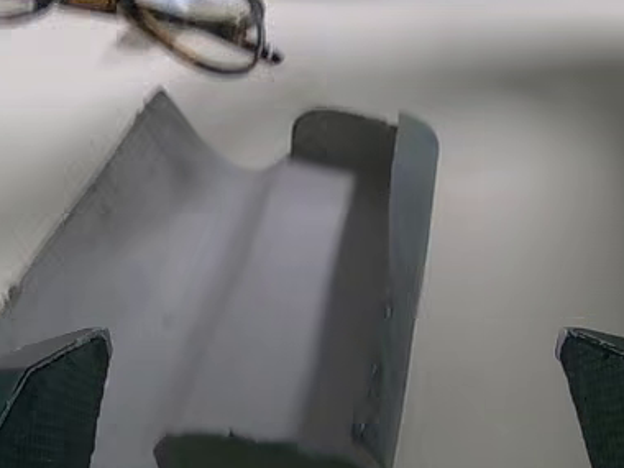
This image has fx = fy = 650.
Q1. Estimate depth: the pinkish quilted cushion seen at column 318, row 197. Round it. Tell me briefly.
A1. I can't see the pinkish quilted cushion here.

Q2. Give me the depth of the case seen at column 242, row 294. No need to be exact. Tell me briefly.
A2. Its depth is about 234 millimeters.

